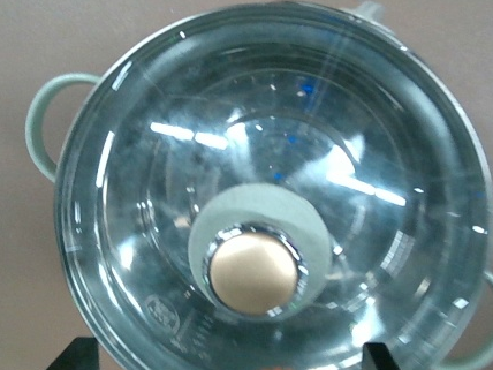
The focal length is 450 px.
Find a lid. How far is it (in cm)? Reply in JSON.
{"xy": [274, 188], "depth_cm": 20.4}
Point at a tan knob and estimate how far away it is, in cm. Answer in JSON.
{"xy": [253, 277], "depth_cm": 18.3}
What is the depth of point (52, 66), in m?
0.376
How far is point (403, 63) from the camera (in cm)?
22.4
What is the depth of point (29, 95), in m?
0.383
